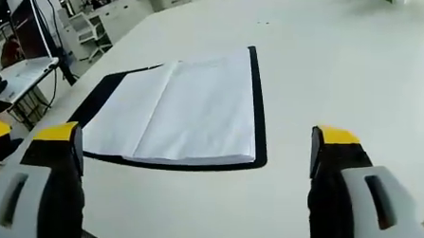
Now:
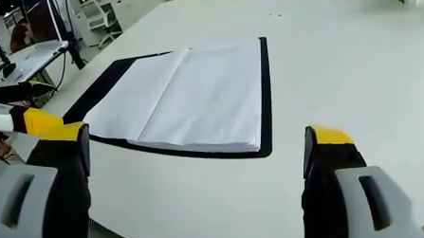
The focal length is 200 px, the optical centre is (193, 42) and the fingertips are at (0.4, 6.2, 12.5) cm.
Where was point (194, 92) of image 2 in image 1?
[187, 105]
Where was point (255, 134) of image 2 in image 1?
[249, 145]
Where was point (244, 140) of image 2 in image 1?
[238, 152]
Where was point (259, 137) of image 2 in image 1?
[253, 147]
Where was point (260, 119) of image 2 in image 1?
[253, 129]
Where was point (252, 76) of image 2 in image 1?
[243, 86]
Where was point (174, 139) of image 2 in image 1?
[169, 154]
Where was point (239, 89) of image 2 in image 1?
[231, 100]
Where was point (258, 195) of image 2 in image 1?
[257, 205]
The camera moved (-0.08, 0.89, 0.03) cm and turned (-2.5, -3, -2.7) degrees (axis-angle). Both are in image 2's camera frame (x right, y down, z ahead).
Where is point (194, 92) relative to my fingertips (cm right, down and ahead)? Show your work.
Match in image 1: (187, 105)
Lens distortion: small
Corrected for the turn = (187, 105) rotated by (2.5, 3, 2.7) degrees = (195, 95)
Shift in y = 95 - 92 = 3 px, too small to triangulate
Depth ≈ 35.6 cm
Right of the camera ≈ 0.3 cm
Down from the camera ≈ 9.2 cm
From the fingertips = (right, down, depth) - fingertips = (0.3, 9.2, 35.6) - (0.4, 6.2, 12.5) = (-0.1, 3.0, 23.1) cm
Between the fingers? no
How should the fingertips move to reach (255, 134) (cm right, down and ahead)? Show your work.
Match in image 1: (249, 145)
Lens distortion: too large to triangulate
Depth ≈ 23.0 cm
Right of the camera ≈ 8.0 cm
Down from the camera ≈ 11.9 cm
From the fingertips = (right, down, depth) - fingertips = (8.0, 11.9, 23.0) - (0.4, 6.2, 12.5) = (7.6, 5.7, 10.5) cm
Between the fingers? no
